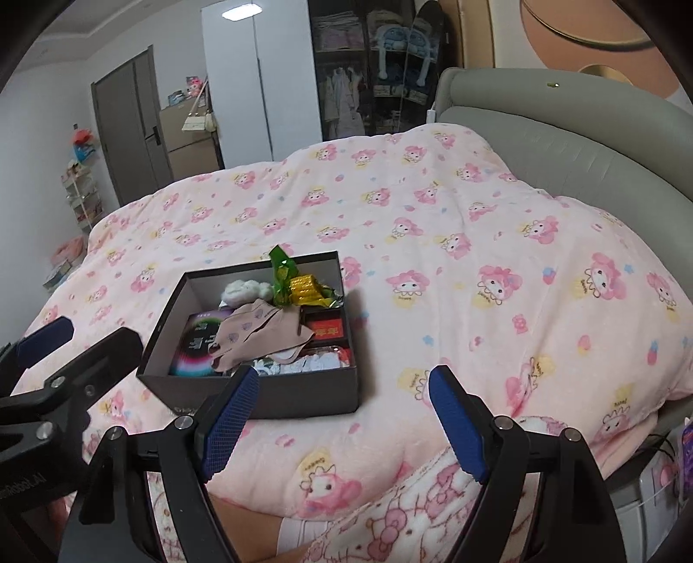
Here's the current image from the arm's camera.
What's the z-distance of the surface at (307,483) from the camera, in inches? ~10 in
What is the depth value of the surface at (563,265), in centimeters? ~31 cm
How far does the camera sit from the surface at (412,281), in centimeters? ~49 cm
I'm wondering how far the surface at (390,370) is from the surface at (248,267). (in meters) ~0.30 m
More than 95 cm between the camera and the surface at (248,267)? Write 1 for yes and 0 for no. 0
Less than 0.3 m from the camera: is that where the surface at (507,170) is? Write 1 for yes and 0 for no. 0
